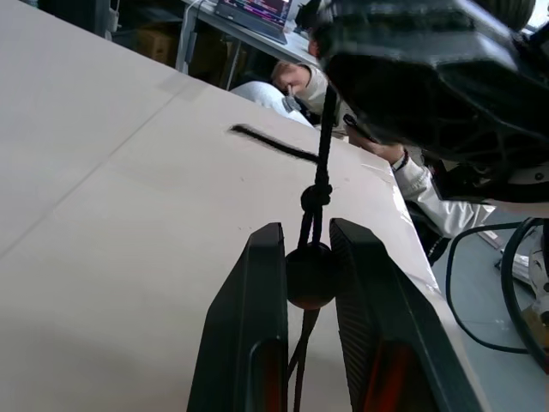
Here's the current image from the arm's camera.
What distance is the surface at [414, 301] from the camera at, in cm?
about 6.7 centimeters
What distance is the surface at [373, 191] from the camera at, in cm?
about 50.0 centimeters
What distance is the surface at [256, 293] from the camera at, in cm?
about 6.5 centimeters
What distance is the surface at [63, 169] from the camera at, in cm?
about 28.9 centimeters
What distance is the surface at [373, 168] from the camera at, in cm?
about 58.4 centimeters
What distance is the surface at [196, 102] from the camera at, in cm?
about 49.1 centimeters
